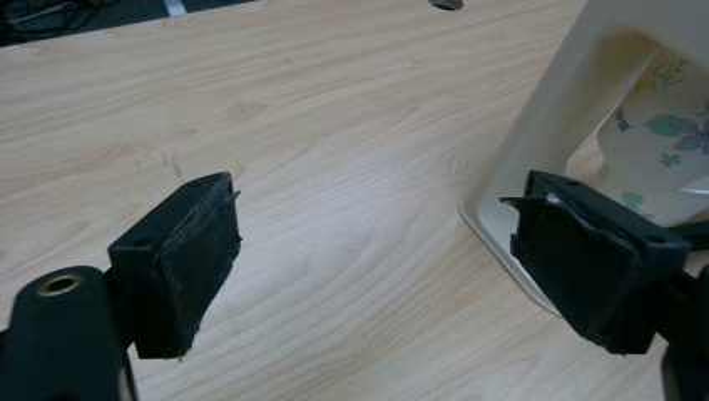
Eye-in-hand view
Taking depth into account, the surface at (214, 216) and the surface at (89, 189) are 9.9in apart.
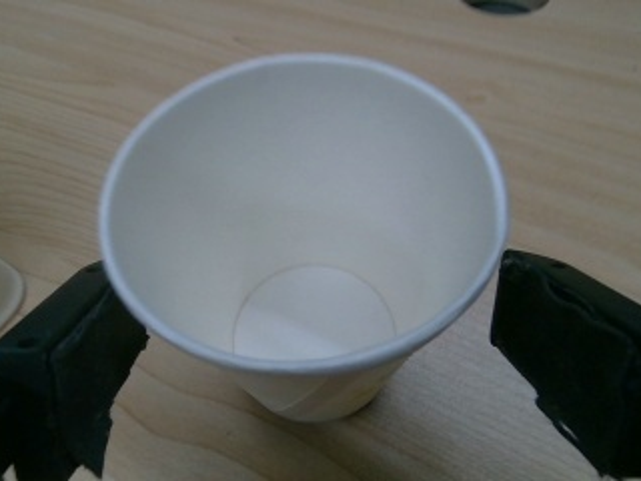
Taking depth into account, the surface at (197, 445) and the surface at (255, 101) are 4.0in apart.
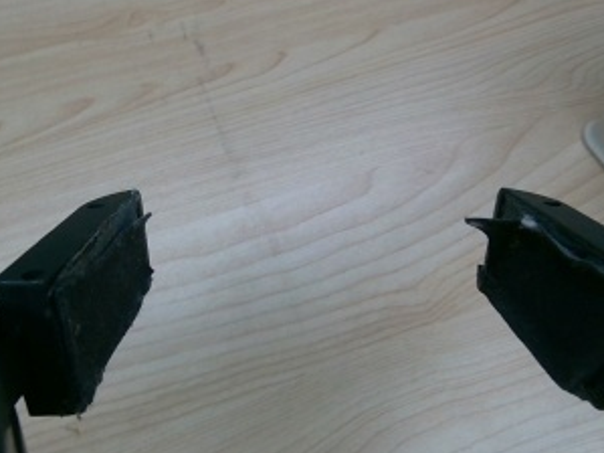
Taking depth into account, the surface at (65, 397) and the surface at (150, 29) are 10.2in apart.
